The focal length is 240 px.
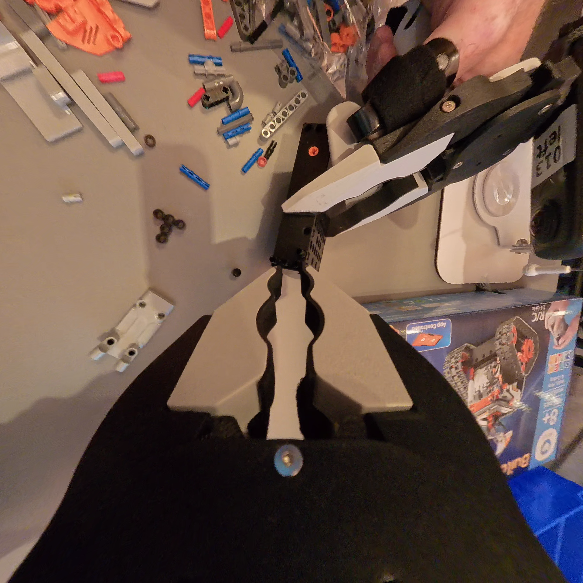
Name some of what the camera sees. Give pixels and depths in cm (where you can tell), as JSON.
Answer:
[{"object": "light grey bracket", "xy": [132, 328], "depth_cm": 19.0}, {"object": "black three-armed connector", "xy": [167, 224], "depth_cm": 19.0}, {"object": "printed blue box", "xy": [492, 372], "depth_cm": 25.6}, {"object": "small black pin connector", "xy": [284, 262]}, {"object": "grey holed beam", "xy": [284, 114], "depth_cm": 20.8}]

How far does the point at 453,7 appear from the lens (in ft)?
0.39

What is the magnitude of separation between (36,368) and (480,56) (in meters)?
0.34

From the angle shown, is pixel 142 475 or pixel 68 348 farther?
pixel 68 348

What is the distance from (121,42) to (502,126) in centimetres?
24.2

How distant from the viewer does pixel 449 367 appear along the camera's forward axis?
0.768ft

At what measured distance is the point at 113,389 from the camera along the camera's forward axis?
197 mm

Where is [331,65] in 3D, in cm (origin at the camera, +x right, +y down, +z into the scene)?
(3.3, -18.7, 20.3)

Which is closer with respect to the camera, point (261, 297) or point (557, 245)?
point (261, 297)

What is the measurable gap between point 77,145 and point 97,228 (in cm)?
5.6

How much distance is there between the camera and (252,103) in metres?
0.20

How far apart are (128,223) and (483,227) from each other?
0.38 m

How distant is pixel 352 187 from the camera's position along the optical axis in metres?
0.15

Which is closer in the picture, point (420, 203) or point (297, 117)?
point (297, 117)

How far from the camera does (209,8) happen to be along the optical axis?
178 mm

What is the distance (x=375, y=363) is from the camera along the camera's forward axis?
75 mm

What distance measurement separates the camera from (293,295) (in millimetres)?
238

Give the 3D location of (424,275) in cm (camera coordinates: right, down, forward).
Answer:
(15.7, -1.9, 28.8)
